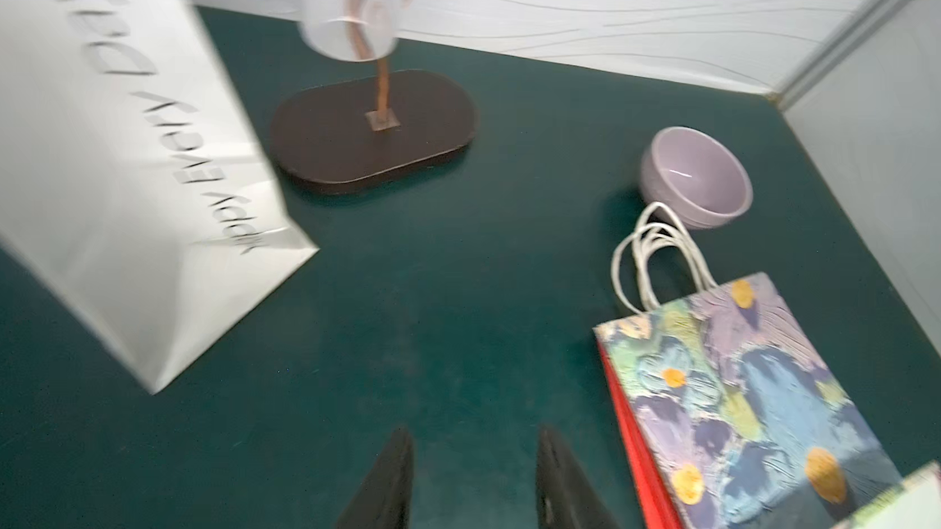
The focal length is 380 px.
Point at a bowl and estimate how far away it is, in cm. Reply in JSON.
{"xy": [695, 176], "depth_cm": 44.4}
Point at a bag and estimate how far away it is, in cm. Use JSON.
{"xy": [104, 165], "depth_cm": 16.9}
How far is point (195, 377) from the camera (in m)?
0.264
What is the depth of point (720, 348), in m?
0.336
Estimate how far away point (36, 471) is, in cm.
22.3
